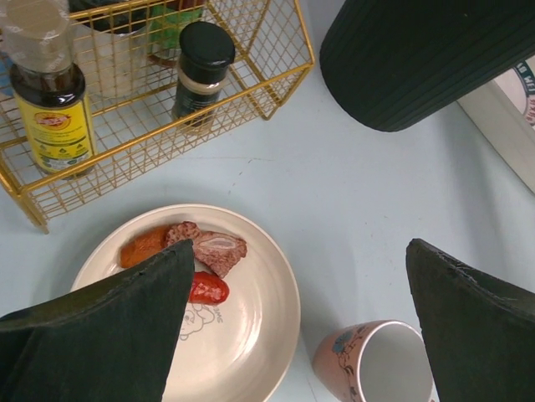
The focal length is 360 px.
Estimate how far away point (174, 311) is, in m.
0.126
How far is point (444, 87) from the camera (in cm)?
40.9
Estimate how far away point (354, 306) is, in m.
0.413
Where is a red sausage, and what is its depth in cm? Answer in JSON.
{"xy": [211, 289], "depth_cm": 32.4}
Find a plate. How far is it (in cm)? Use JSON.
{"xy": [237, 338], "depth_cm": 34.4}
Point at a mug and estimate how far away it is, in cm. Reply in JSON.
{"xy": [383, 360], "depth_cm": 35.1}
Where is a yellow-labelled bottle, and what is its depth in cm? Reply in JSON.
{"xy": [46, 75], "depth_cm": 19.0}
